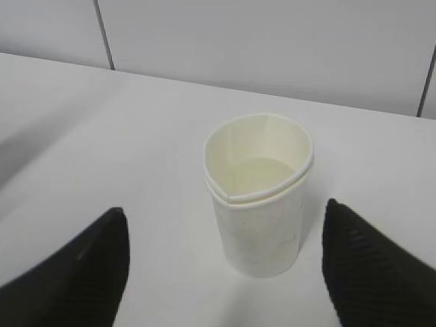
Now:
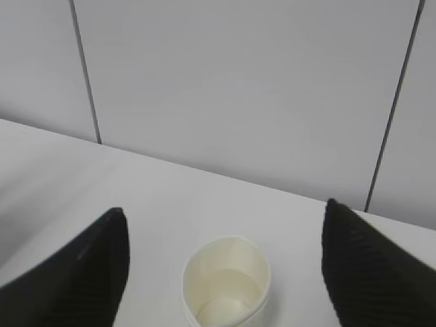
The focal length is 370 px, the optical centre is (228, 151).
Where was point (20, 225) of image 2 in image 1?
[28, 144]
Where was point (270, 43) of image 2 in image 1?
out of view
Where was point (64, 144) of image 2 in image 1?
[75, 72]
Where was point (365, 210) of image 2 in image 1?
[418, 115]
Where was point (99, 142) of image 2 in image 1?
[111, 68]
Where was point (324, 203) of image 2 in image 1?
[367, 111]
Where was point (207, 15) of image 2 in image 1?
out of view
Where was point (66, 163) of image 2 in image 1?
[77, 88]
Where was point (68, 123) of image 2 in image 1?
[78, 50]
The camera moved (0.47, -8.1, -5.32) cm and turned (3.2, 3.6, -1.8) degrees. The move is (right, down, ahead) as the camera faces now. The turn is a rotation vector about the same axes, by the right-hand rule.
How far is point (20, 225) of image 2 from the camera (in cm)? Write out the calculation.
In image 1: (28, 144)
Lens distortion: small
Corrected for the turn = (28, 144) rotated by (-3.2, -3.6, 1.8) degrees = (-3, 158)
Disparity in y = 158 - 225 = -67 px
Pixels from centre = 158 - 151 = 7 px
Depth = (focal length * move down - pixels from centre * move ahead) / disparity = (370 * (-8.1) - 7 * (-5.32)) / (-67) = (-2997 - (-37.24)) / (-67) = -2959.76 / (-67) = 44.2 cm
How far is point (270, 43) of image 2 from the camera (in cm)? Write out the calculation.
In image 1: out of view, so can't triangulate
Estimated depth: about 40.5 cm
